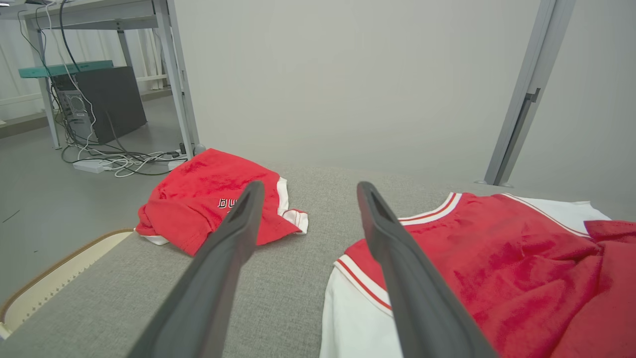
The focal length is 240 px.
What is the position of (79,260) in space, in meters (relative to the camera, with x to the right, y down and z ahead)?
(-0.542, 0.197, 0.526)

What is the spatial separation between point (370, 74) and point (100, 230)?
1.058m

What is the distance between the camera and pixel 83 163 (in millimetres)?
1261

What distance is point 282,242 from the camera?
286 millimetres

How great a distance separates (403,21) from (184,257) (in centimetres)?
67.6

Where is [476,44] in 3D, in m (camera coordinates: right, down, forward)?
(0.382, -0.312, 0.568)

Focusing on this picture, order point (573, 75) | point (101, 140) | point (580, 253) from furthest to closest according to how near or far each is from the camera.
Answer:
point (101, 140) > point (573, 75) > point (580, 253)

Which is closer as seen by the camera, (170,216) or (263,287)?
(263,287)

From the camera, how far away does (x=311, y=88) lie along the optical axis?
2.378 ft

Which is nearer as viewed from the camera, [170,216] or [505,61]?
[170,216]

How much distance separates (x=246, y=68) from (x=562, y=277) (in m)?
0.819

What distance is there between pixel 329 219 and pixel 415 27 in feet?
1.795

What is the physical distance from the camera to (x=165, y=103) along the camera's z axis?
2.574m

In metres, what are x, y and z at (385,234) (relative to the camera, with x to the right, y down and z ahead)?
(0.022, 0.020, 0.078)

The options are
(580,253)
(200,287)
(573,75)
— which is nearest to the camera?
(200,287)

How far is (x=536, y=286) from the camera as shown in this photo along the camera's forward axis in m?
0.212

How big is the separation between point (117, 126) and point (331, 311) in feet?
6.630

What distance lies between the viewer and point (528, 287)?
213 millimetres

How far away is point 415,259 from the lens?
0.069m

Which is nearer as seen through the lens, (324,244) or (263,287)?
(263,287)

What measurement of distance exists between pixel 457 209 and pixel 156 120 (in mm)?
2373

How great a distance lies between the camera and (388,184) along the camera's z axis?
0.417m

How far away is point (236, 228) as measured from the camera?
0.252ft
